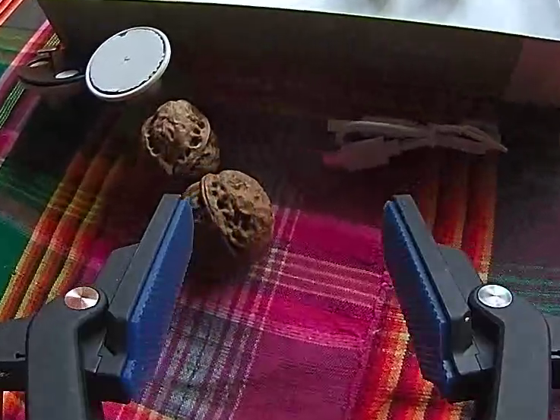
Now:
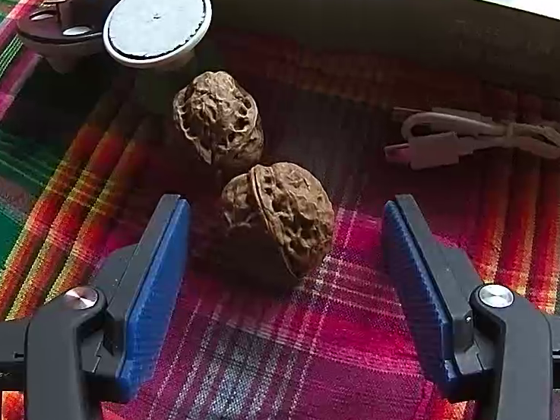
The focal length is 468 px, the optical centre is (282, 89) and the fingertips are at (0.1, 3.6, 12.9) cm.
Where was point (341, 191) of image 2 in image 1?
[285, 193]
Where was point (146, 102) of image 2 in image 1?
[126, 130]
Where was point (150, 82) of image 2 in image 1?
[128, 113]
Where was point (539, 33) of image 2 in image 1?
[465, 44]
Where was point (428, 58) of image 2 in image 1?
[364, 74]
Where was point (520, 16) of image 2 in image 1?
[446, 31]
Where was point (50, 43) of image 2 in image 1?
[45, 86]
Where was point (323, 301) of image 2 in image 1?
[271, 286]
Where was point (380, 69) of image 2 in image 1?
[323, 87]
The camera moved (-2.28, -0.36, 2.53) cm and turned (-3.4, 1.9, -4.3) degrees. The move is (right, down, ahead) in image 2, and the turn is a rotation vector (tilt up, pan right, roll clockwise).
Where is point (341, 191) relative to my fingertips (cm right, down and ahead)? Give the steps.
Same point in image 1: (285, 193)
Lens distortion: small
Corrected for the turn = (285, 193) rotated by (3.4, -1.9, 4.3) degrees = (263, 164)
Disparity in x = 263 - 341 = -78 px
Pixels from centre = 263 - 282 = -19 px
Depth = (focal length * move right - pixels from centre * move ahead) / disparity = (468 * (-2.28) - (-19) * 2.53) / (-78) = (-1067.04 - (-48.07)) / (-78) = -1018.97 / (-78) = 13.1 cm
Right of the camera = (x - centre x) * depth / focal length = (341 - 282) * 13.1 / 468 = 1.7 cm
Down from the camera = (y - centre y) * depth / focal length = (191 - 89) * 13.1 / 468 = 2.9 cm
Offset = (right, down, depth) - fingertips = (1.7, 2.9, 13.1) - (0.1, 3.6, 12.9) = (1.6, -0.7, 0.2) cm
If I closed now, would that point be between the fingertips? yes
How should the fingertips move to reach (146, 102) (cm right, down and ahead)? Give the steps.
Same point in image 1: (126, 130)
Lens distortion: too large to triangulate
Depth ~ 14.3 cm
Right of the camera = (x - centre x) * depth / focal length = (146 - 282) * 14.3 / 468 = -4.2 cm
Down from the camera = (y - centre y) * depth / focal length = (102 - 89) * 14.3 / 468 = 0.4 cm
Offset = (right, down, depth) - fingertips = (-4.2, 0.4, 14.3) - (0.1, 3.6, 12.9) = (-4.3, -3.2, 1.4) cm
If I closed now, would that point be between the fingertips? no
